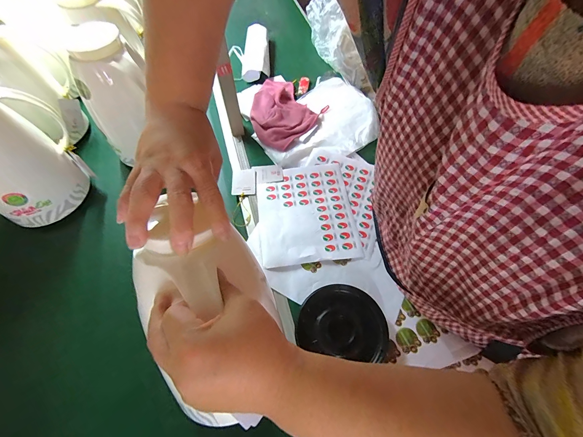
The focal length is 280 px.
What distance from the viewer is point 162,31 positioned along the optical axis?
0.25 meters

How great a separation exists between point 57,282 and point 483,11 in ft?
2.28

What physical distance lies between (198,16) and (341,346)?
448 millimetres

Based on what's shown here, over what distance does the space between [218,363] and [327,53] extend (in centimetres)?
87.6

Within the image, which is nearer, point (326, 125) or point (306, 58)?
point (326, 125)

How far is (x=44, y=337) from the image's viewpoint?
0.47 m

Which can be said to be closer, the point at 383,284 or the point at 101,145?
the point at 383,284

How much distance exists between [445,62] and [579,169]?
118 millimetres

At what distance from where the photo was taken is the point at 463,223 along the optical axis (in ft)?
0.74

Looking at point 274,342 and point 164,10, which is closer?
point 274,342

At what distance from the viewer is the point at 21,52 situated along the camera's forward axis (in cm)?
55.4

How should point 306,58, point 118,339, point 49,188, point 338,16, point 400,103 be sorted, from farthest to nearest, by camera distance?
point 306,58
point 338,16
point 49,188
point 118,339
point 400,103

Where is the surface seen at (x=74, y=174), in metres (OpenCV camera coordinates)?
(-0.442, -0.090, 0.576)

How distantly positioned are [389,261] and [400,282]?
0.04 metres

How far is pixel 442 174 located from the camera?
8.07 inches

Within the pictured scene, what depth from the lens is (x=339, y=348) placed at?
433 millimetres

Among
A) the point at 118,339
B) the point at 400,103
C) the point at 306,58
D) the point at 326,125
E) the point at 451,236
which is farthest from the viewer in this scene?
the point at 306,58

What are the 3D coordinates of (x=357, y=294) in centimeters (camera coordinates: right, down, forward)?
(10.9, 12.6, 46.7)

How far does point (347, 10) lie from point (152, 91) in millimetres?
197

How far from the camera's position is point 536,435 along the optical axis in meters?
0.18

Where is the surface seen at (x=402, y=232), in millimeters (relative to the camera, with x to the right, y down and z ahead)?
(143, 18, 363)

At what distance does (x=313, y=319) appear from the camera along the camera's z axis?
46.6 centimetres

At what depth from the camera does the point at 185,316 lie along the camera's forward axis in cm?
20.9
